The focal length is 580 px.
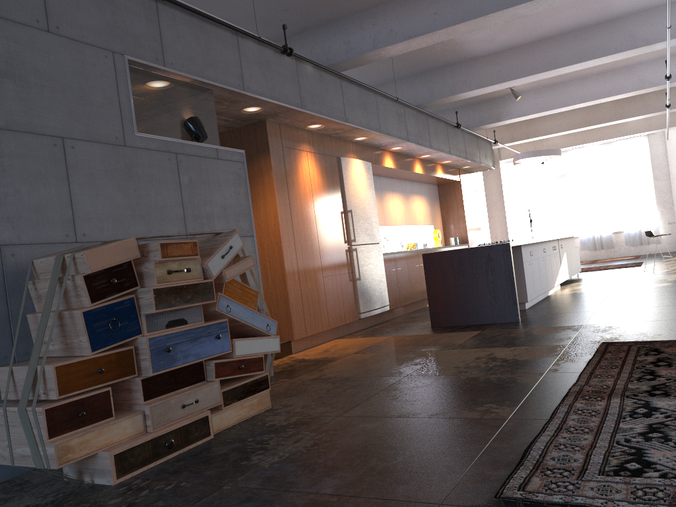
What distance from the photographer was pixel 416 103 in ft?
32.5

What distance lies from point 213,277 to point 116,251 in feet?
2.33

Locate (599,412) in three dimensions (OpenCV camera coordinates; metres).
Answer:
(1.24, 0.77, 3.07)

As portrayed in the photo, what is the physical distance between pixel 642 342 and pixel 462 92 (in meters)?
5.91

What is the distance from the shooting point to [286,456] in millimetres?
3080

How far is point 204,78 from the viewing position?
16.8 feet

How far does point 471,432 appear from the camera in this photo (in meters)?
3.09

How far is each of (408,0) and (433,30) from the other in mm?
491

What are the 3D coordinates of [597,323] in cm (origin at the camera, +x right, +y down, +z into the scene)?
(246, 60, 613)

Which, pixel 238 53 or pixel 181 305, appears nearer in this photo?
pixel 181 305

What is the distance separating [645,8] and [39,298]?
27.9 ft

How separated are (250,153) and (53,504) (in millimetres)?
4715

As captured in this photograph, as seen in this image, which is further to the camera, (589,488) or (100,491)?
(100,491)

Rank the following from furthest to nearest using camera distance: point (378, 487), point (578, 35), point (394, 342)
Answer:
point (578, 35), point (394, 342), point (378, 487)

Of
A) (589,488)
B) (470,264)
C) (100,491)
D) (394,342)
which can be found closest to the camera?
(589,488)

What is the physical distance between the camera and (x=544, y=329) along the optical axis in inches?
244

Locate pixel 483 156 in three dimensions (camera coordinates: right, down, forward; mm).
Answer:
(2674, -2429, 12967)

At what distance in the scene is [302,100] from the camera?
6513mm

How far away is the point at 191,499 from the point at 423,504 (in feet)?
3.56

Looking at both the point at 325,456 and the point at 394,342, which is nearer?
the point at 325,456

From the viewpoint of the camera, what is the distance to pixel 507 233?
17888 millimetres

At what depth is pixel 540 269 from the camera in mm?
9095

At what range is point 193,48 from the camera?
5040mm
